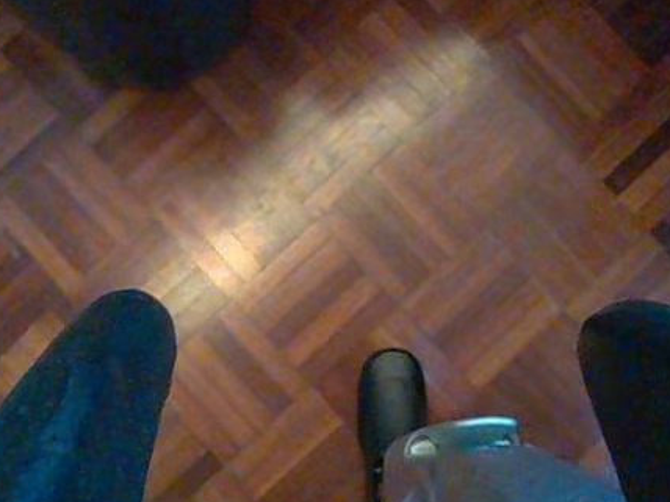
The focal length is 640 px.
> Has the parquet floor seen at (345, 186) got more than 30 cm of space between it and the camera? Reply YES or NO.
YES
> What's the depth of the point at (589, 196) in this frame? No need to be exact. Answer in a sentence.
The camera is separated from the point at (589, 196) by 66 cm.
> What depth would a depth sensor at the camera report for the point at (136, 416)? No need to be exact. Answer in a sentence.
In this image, the depth of the point at (136, 416) is roughly 8 cm.
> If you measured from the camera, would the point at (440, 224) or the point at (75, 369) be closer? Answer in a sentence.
Weighing the point at (440, 224) against the point at (75, 369) for camera distance, the nearer is the point at (75, 369).
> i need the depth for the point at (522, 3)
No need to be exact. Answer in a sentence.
Seen from the camera, the point at (522, 3) lies at a depth of 68 cm.
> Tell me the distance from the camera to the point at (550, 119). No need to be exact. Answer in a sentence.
The point at (550, 119) appears at a camera distance of 67 cm.
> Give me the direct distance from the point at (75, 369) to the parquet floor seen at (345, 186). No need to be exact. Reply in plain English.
Straight-line distance, the point at (75, 369) to the parquet floor seen at (345, 186): 60 cm.
